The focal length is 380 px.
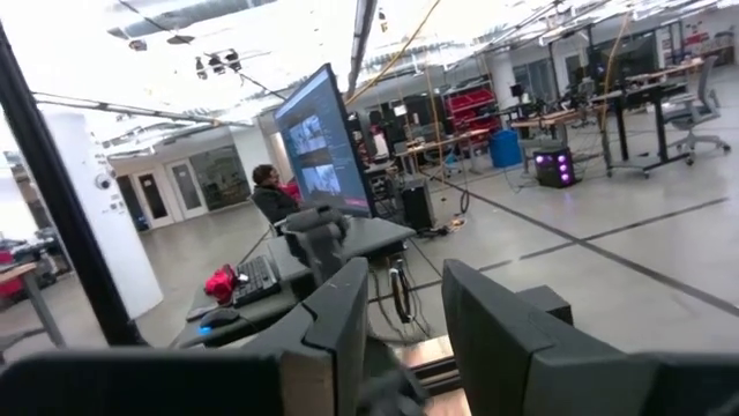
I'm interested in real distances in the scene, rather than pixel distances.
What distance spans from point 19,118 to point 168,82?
5.055 m

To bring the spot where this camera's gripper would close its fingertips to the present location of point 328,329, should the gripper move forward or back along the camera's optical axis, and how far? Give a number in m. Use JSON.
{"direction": "back", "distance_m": 0.044}

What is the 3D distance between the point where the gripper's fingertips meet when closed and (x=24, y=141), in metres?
0.696

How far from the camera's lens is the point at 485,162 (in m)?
6.161

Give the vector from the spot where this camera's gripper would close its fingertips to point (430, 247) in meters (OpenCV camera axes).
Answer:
(0.660, 0.405, 4.002)

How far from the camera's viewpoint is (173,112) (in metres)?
5.032

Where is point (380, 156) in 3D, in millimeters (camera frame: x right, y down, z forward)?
(111, -503, 3596)

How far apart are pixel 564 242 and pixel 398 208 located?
6.425ft

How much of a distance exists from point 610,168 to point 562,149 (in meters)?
0.763

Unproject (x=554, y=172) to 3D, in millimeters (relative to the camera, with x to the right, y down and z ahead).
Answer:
(2477, -484, 4969)

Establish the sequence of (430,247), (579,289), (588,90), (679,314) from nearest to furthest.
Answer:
(679,314), (579,289), (430,247), (588,90)

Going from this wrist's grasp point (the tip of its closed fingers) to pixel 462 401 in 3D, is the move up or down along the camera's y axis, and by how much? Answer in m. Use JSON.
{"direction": "down", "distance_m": 0.328}

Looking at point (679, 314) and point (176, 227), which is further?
point (176, 227)

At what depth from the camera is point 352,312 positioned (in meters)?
0.075

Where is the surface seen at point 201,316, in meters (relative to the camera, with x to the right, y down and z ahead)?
(-0.537, 0.343, 1.198)

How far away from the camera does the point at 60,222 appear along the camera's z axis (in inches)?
22.76

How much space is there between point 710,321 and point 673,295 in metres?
0.295

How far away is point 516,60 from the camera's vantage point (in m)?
5.587

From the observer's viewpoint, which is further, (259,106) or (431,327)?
(259,106)

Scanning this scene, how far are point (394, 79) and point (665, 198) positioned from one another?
3595 mm

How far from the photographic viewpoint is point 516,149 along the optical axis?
235.89 inches

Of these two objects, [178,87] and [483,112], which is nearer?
[178,87]

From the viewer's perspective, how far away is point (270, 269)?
4.582 feet

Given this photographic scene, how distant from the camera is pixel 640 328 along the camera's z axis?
2035mm

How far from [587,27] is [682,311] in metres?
4.724

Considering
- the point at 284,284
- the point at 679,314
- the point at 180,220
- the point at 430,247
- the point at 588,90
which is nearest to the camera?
the point at 284,284

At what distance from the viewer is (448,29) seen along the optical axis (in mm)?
5406
